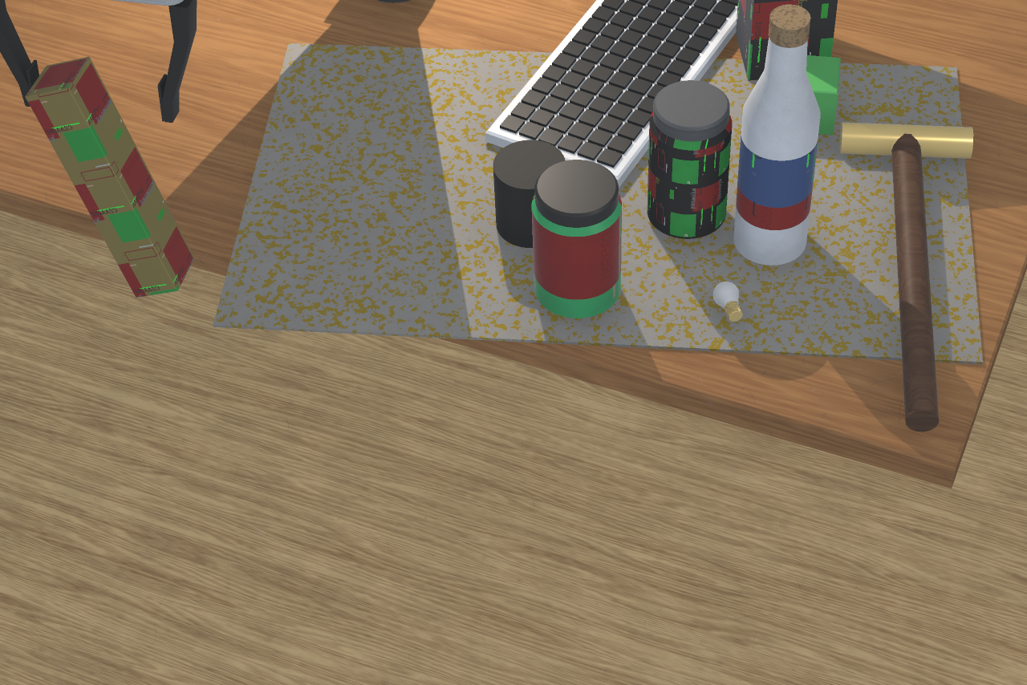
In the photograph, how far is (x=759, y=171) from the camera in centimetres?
153.7

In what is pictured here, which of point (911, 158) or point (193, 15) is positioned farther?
point (911, 158)

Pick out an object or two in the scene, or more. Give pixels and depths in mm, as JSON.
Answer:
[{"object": "hammer", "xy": [911, 245], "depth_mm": 1582}, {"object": "jar", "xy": [577, 239], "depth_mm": 1501}]

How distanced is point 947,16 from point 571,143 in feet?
1.306

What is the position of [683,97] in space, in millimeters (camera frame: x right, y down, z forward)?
(135, -195, 1562)

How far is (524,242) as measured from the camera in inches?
63.99

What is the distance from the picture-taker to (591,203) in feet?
4.901

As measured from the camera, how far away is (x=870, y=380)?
4.998 ft

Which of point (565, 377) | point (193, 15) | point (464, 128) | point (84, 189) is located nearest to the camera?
point (193, 15)

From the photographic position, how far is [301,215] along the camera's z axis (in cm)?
166.4

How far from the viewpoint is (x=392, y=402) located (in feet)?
7.843

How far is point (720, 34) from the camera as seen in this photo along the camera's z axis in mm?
1787

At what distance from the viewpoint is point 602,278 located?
154.1 cm

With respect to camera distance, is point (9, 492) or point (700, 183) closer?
point (700, 183)

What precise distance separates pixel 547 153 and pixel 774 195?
191mm

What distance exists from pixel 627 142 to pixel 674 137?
143 mm

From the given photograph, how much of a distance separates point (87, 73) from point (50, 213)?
11.64 inches

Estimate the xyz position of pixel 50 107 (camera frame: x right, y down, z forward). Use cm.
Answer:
(-33.3, -16.9, 141.4)
